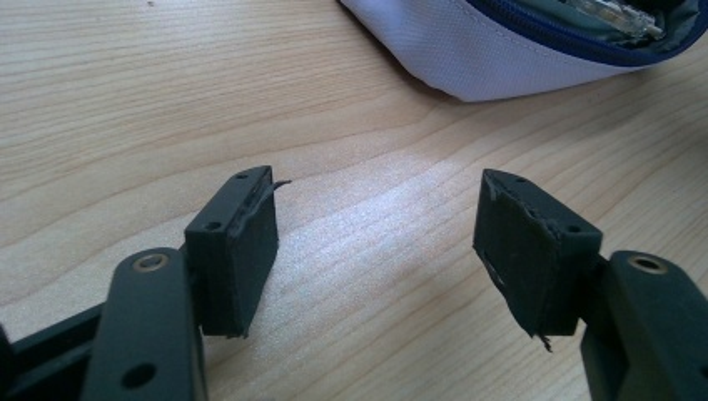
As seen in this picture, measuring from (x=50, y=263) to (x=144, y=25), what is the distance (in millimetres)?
92

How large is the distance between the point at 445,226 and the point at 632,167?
0.374 ft

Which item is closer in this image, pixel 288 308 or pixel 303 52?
pixel 288 308

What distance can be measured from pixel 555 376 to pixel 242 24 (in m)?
0.169

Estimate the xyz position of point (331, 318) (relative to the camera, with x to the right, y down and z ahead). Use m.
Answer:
(-0.006, 0.032, 0.100)

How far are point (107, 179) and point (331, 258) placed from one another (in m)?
0.067

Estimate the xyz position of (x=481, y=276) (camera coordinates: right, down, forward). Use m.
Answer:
(0.042, 0.025, 0.119)

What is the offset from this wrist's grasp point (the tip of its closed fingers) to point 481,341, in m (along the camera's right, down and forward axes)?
(0.033, 0.047, 0.000)

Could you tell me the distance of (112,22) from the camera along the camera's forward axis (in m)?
0.130

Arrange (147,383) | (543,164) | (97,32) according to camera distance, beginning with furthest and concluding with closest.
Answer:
(543,164) > (97,32) > (147,383)

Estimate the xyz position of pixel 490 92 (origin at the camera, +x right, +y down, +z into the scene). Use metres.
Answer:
(0.056, -0.045, 0.149)

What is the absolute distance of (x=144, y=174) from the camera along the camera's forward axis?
105mm

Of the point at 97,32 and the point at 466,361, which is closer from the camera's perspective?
the point at 466,361

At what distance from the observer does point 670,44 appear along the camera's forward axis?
17.2 cm

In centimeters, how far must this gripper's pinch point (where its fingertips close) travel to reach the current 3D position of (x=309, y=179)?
2.3

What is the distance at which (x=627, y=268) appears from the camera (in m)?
0.061

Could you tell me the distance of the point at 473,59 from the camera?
0.134 metres

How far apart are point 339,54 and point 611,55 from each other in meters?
0.106

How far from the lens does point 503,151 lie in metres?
0.152

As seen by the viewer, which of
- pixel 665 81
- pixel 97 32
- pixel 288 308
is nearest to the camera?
pixel 288 308

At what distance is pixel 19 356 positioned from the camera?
0.054 meters

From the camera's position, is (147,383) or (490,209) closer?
(147,383)

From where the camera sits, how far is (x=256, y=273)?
0.260ft

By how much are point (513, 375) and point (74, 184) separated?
135 millimetres

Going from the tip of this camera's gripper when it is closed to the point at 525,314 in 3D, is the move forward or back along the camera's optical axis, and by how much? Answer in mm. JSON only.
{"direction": "back", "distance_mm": 34}

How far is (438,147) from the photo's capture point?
14.2 cm

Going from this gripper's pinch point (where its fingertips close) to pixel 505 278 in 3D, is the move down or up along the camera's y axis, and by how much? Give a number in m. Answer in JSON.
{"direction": "down", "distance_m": 0.022}
